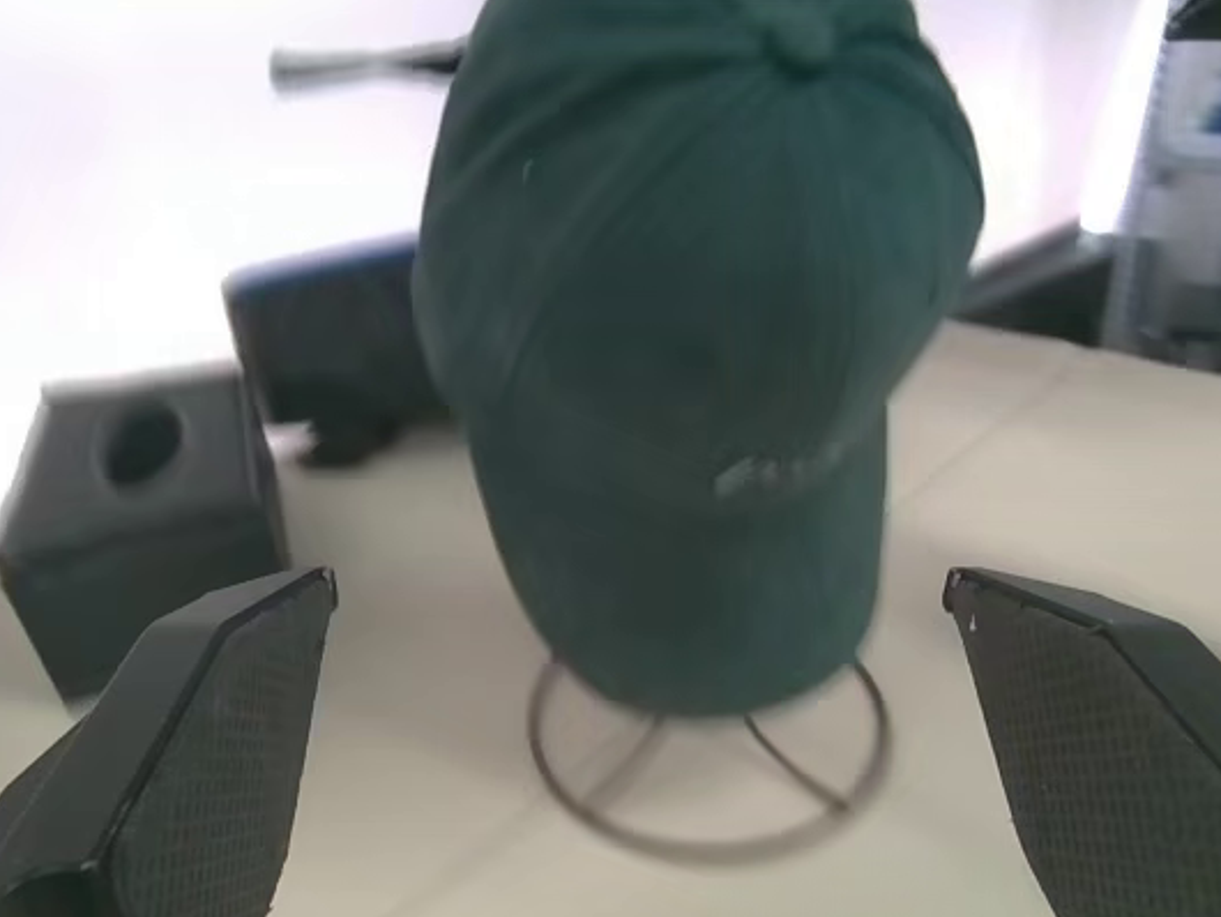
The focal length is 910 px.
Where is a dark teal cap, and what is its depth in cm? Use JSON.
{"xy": [701, 222], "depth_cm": 20.7}
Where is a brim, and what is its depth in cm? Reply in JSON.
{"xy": [726, 602], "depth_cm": 28.2}
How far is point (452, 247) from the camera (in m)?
0.248
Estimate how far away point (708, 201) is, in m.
0.206
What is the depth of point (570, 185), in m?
0.218
